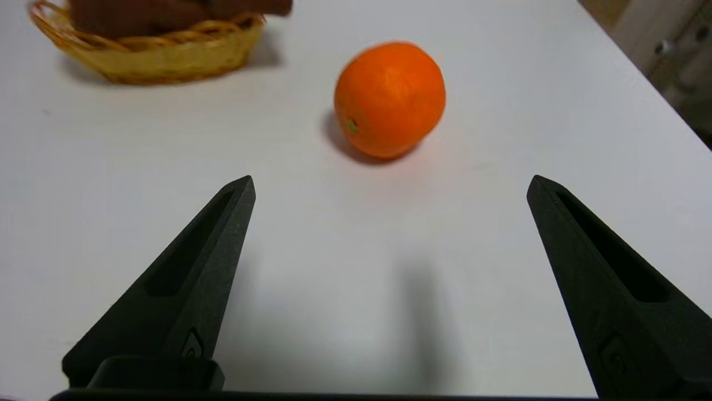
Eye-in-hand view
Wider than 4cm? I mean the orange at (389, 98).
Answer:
yes
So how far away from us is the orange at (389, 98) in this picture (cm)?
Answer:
21.8cm
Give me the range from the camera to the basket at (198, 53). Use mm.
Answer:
292mm
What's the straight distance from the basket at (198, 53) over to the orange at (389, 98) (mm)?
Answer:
176mm
